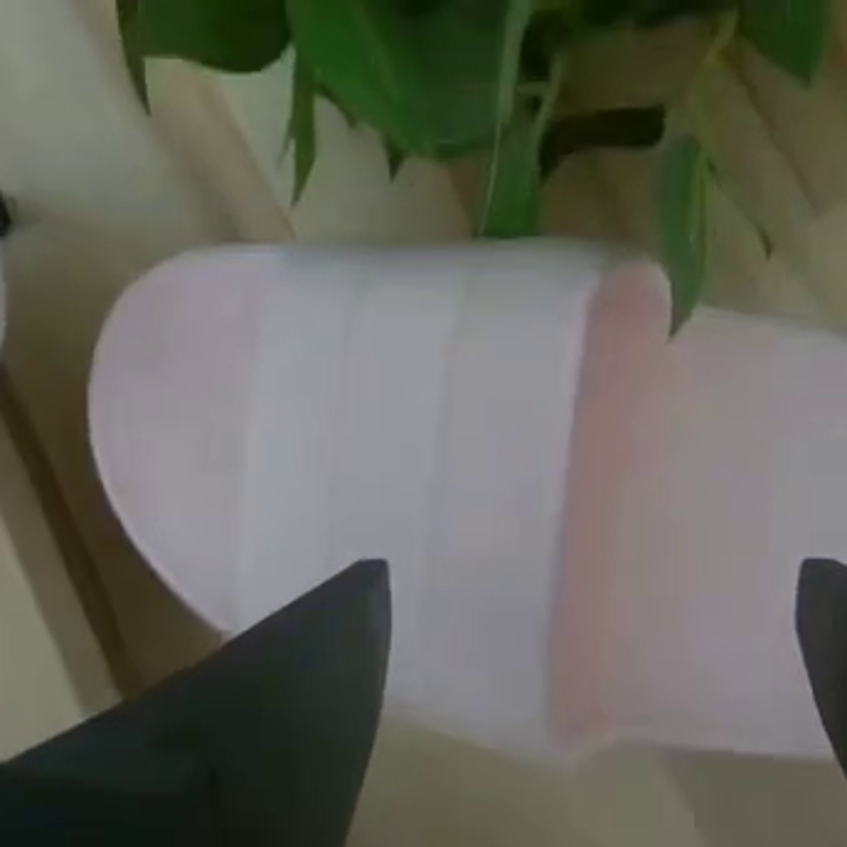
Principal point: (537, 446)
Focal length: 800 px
If the gripper's fingertips are the origin and the axes are the camera's (x right, y down, z forward), what are the pink slide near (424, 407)'s coordinates in centimetres? Answer: -2.9, -2.6, 3.4
What move, in centimetres along the camera axes (x right, y down, z forward), would bring the gripper's fingertips exactly to the green plant? Answer: -2.4, -7.6, 1.2
